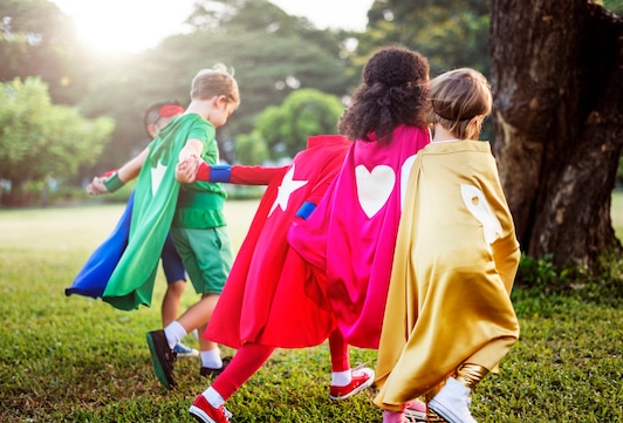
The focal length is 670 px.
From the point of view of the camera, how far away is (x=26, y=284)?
22.7ft

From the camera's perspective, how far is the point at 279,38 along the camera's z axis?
35128 millimetres

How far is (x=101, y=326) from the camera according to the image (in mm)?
5109

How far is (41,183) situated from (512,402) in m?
14.8

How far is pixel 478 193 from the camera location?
2.57m

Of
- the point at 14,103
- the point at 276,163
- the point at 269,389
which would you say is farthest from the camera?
the point at 276,163

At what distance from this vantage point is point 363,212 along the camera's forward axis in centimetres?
279

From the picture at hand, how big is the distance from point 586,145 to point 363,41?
2534cm

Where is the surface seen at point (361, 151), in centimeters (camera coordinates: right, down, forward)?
(21, -25, 285)

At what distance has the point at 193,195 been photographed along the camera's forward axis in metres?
3.77

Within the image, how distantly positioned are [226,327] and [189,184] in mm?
1044

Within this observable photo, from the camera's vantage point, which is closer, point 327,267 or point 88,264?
point 327,267

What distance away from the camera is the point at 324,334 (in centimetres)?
299

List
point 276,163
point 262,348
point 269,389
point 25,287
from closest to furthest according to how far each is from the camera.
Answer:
point 262,348 → point 269,389 → point 25,287 → point 276,163

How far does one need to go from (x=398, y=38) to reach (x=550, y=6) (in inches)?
857

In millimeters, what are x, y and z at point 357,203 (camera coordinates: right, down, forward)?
(194, -34, 2808)

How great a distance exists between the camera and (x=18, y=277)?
7.36 m

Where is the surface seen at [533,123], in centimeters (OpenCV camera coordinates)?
(182, -72, 548)

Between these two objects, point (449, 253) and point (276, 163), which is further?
point (276, 163)

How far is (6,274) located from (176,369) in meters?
4.34

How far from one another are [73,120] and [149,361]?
1502 centimetres

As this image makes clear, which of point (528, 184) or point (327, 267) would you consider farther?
point (528, 184)

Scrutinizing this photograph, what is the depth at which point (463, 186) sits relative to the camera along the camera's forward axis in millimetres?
2561
